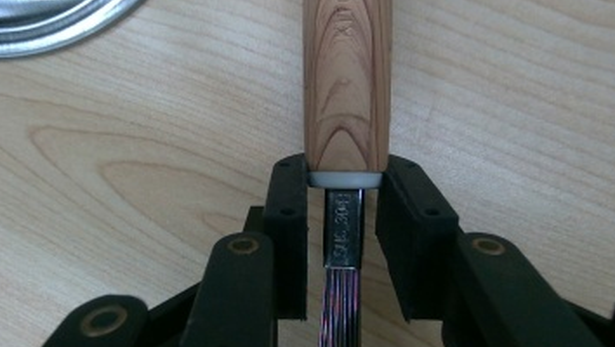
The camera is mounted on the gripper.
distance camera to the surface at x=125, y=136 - 0.128 m
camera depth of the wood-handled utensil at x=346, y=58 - 0.084 m
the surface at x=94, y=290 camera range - 0.127 m
